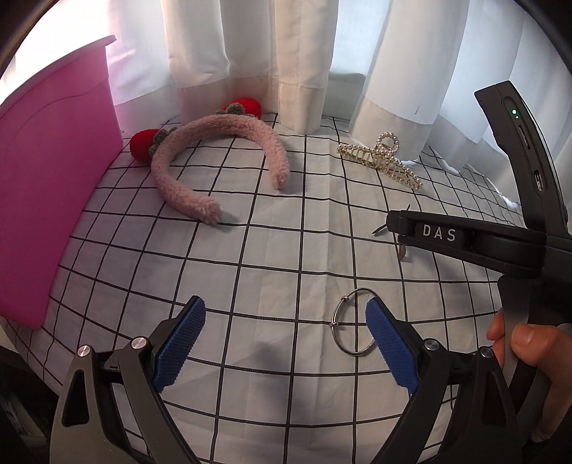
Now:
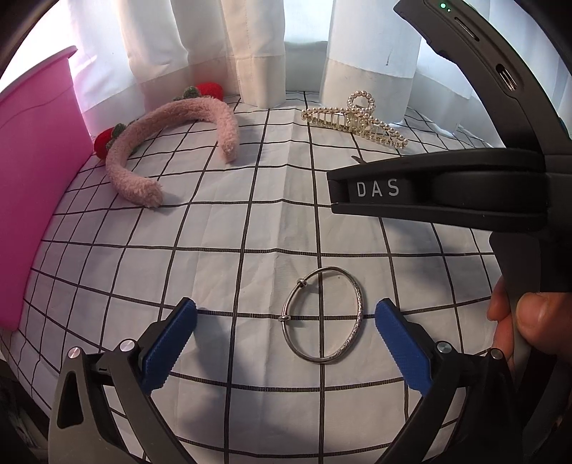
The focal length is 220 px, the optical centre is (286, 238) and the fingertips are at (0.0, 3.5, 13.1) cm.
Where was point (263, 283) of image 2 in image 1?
[317, 298]
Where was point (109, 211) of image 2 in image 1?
[158, 219]
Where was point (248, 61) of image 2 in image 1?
[293, 89]
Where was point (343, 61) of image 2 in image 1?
[378, 103]
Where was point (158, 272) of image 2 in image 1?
[226, 285]
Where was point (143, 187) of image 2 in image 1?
[207, 207]
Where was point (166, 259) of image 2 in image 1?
[233, 274]
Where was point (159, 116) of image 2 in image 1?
[202, 127]
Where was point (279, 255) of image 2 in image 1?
[328, 277]
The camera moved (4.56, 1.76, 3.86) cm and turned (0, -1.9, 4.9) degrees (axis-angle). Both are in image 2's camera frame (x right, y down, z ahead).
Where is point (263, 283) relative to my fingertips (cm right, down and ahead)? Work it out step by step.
Match in image 1: (317, 298)
Lens distortion: small
Corrected for the turn = (317, 298) rotated by (0, 1.9, -4.9) degrees = (330, 295)
Parallax in x = 330 - 263 = 67 px
Pixels from centre = 330 - 286 = 44 px
Depth = (focal length × move right - pixels from centre × move ahead) / parallax = (220 × 4.56 - 44 × 3.86) / 67 = (1003.2 - 169.84) / 67 = 833.36 / 67 = 12.4 cm
Right of the camera = (x - centre x) × depth / focal length = (263 - 286) × 12.4 / 220 = -1.3 cm
Down from the camera = (y - centre y) × depth / focal length = (283 - 238) × 12.4 / 220 = 2.5 cm
Offset = (right, down, depth) - fingertips = (-1.3, 2.5, 12.4) - (0.0, 3.5, 13.1) = (-1.3, -1.0, -0.7) cm
Between the fingers? yes
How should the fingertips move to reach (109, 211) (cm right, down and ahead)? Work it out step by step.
Match in image 1: (158, 219)
Lens distortion: too large to triangulate
Estimated depth ≈ 15.6 cm
Right of the camera ≈ -16.7 cm
Down from the camera ≈ -2.6 cm
Offset = (right, down, depth) - fingertips = (-16.7, -2.6, 15.6) - (0.0, 3.5, 13.1) = (-16.7, -6.1, 2.5) cm
Between the fingers? no
